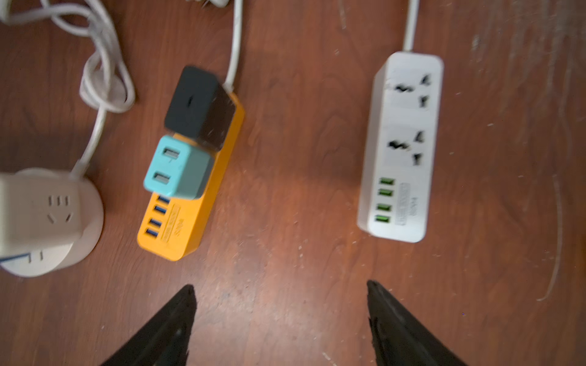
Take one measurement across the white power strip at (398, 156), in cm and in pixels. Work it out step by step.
Physical size ≈ 16.0 cm
Edges: (390, 238), (410, 52)
Apparent size = √((410 - 390)² + (238 - 52)²) = 187 px
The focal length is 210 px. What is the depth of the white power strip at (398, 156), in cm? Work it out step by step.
Distance from the camera = focal length · physical size / apparent size = 210 · 16.0 / 187 = 18.0 cm
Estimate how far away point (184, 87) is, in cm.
15.1
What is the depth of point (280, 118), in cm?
22.3
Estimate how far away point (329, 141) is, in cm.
21.9
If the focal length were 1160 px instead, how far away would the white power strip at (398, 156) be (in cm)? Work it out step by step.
Distance from the camera = focal length · physical size / apparent size = 1160 · 16.0 / 187 = 99.3 cm
